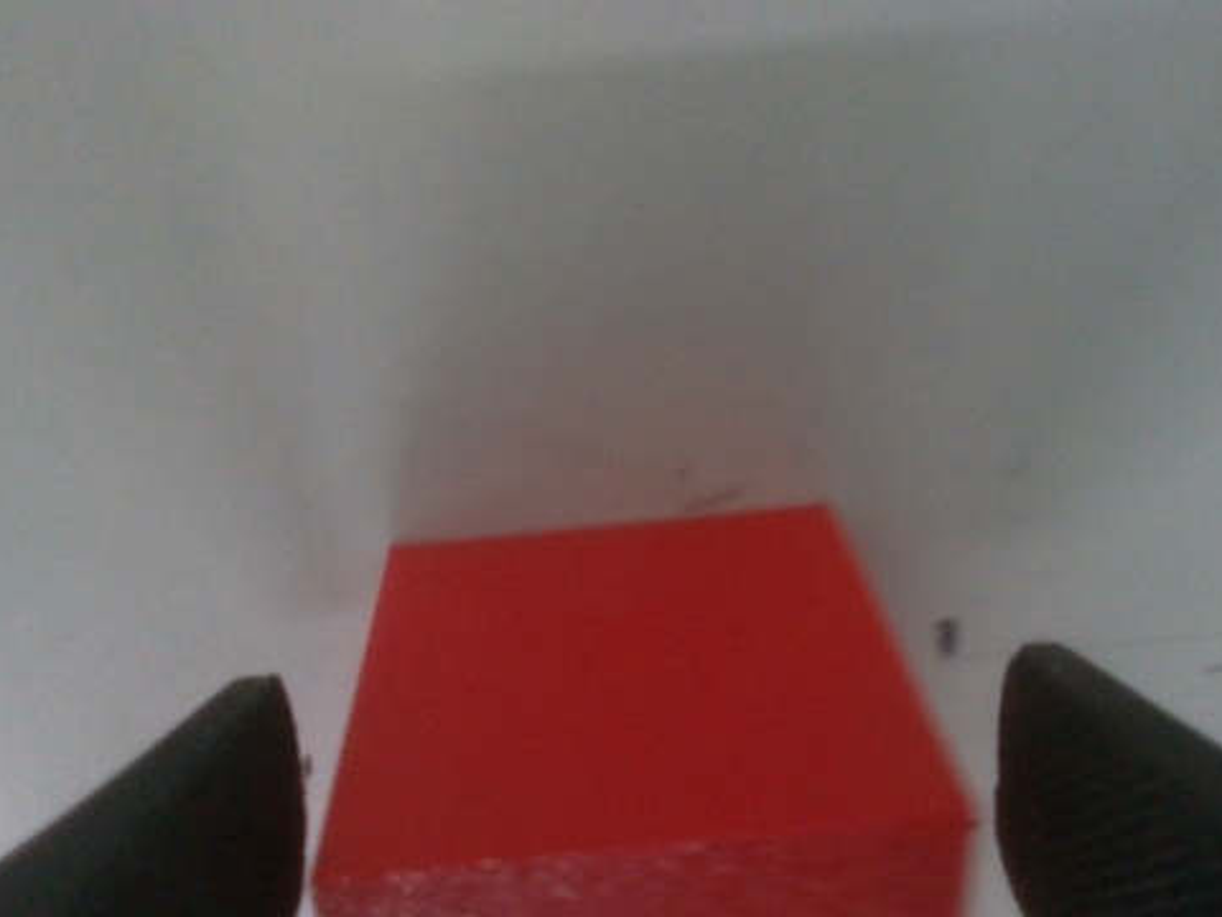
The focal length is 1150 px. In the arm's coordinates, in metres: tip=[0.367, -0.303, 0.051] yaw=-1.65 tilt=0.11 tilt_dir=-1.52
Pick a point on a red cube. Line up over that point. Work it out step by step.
Red cube: at (637, 701)
Where the gripper would land: (672, 741)
Error right in the image ~ -0.005 m
Error up in the image ~ 0.011 m
Image right, in the arm's axes = (cos(yaw), sin(yaw)) = (cos(-1.65), sin(-1.65)) = (-0.079, -0.997)
Image up, in the arm's axes = (-sin(yaw), cos(yaw)) = (0.997, -0.079)
Move = error right * image right + error up * image up = -0.005 * (-0.079, -0.997) + 0.011 * (0.997, -0.079) = (0.011, 0.004) m
Goal = tip + move = (0.367, -0.303) + (0.011, 0.004) = (0.378, -0.299) m
Distance to move = sqrt(0.011**2 + 0.004**2) = 0.012 m
Already lined up (within 0.02 m)? 0.012 < 0.02, so yes
